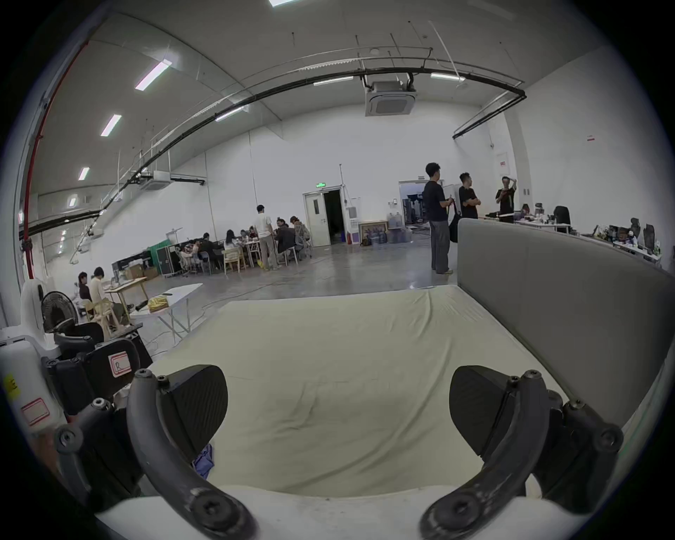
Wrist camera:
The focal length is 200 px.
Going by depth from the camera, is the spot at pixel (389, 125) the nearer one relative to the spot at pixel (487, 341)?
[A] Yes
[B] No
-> B
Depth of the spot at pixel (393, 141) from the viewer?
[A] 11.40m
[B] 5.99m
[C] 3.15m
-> B
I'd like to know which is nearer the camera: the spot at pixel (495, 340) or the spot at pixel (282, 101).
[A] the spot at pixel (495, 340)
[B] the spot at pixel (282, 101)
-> A
